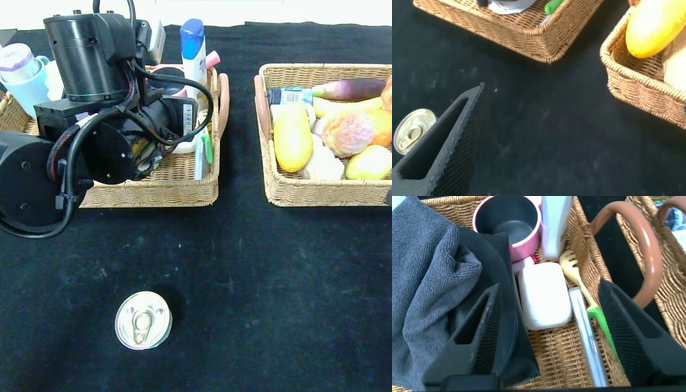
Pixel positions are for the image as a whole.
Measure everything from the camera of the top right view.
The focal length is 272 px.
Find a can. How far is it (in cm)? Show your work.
Location: (414, 129)
Edge pixels: (394, 147), (429, 109)
Span in pixels = √((429 − 394)² + (147 − 109)²) = 52 px
Actual span ≈ 6.6 cm
Distance from the camera = focal length × actual span / span in pixels = 272 × 6.6 / 52 = 34.5 cm
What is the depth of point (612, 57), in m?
0.308
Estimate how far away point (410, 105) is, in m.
0.433
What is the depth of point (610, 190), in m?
0.294
